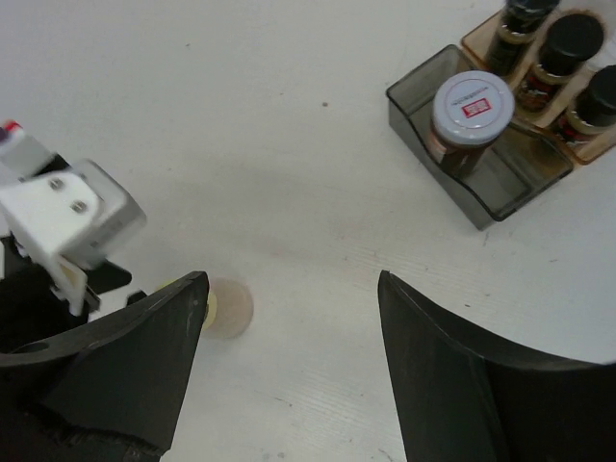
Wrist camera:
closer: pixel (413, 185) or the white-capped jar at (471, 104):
white-capped jar at (471, 104)
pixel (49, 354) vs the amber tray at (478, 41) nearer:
pixel (49, 354)
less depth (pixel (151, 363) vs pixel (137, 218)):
pixel (151, 363)
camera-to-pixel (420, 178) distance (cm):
40
